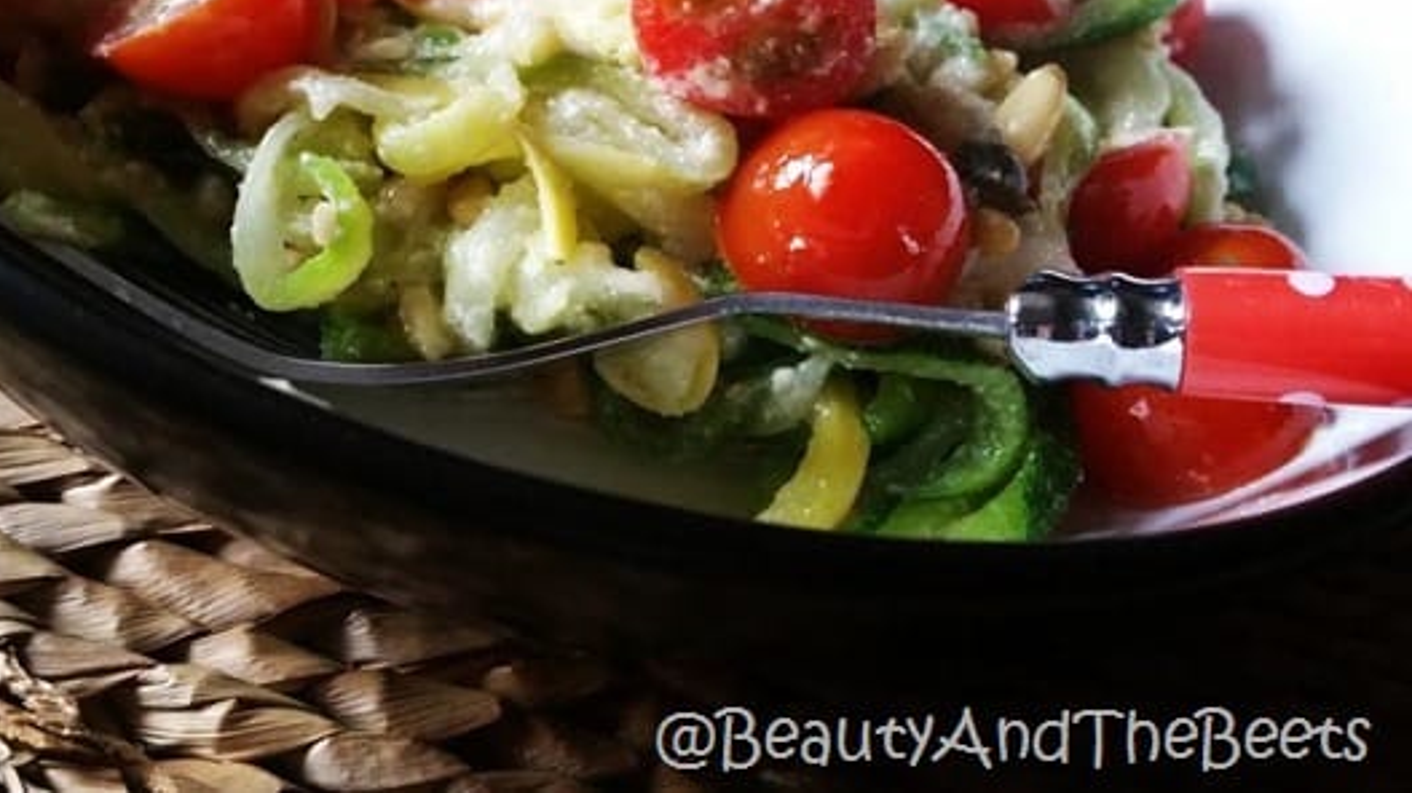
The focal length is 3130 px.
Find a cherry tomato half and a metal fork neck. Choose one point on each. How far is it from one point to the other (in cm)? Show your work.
Cherry tomato half: at (1198, 427), depth ~ 31.6 cm
Metal fork neck: at (1099, 328), depth ~ 29.8 cm
Gap in the image plane ~ 1.7 cm
Depth gap = 31.6 - 29.8 = 1.8 cm
Distance = sqrt(gap in the image plane**2 + depth gap**2) = sqrt(1.7**2 + 1.8**2) = 2.5 cm
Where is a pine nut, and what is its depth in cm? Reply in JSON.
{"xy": [1032, 113], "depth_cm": 34.4}
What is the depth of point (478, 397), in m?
0.321
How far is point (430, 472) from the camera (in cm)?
27.0
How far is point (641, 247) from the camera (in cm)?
33.6
